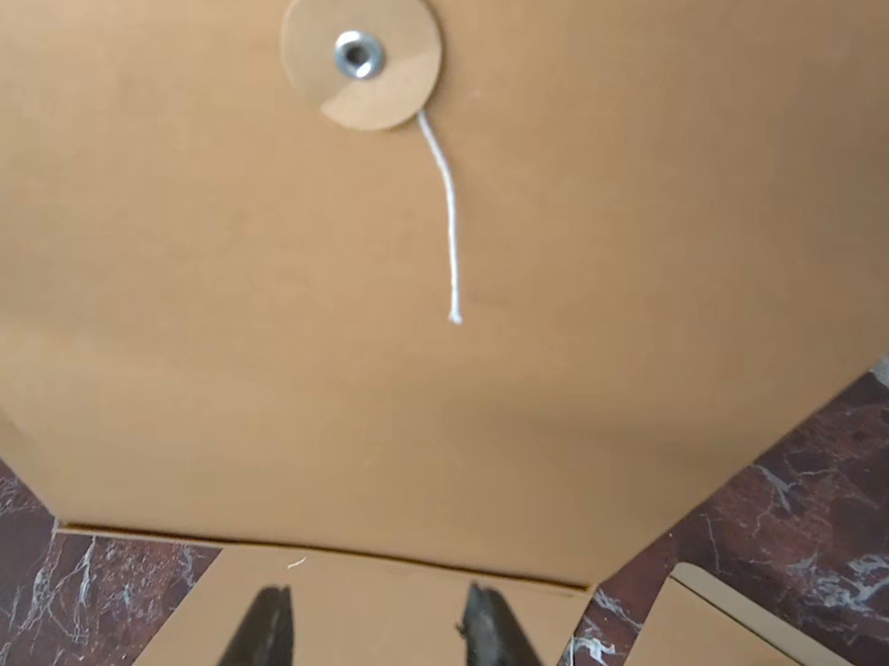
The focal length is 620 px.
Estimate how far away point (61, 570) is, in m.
0.518
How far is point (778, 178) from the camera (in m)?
0.102
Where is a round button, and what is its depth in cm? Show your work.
Position in the image: (358, 25)
Endpoints: (281, 50), (441, 50)
Size in pixels = 441 − 281 = 160 px
Physical size ≈ 2.4 cm
Depth = focal length × physical size ÷ size in pixels = 620 × 2.4 ÷ 160 = 9.3 cm
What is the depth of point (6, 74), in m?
0.104
